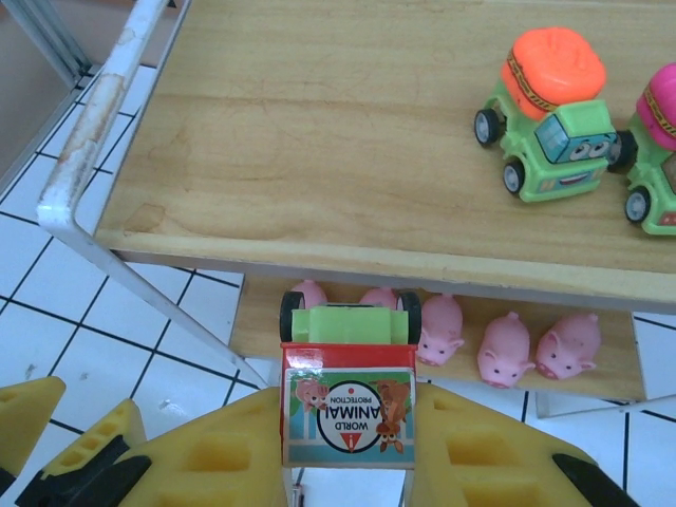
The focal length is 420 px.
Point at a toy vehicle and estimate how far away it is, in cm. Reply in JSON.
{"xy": [557, 132], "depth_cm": 12.7}
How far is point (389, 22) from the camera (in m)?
0.190
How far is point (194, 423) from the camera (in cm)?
7.4
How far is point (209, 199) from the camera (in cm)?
15.2
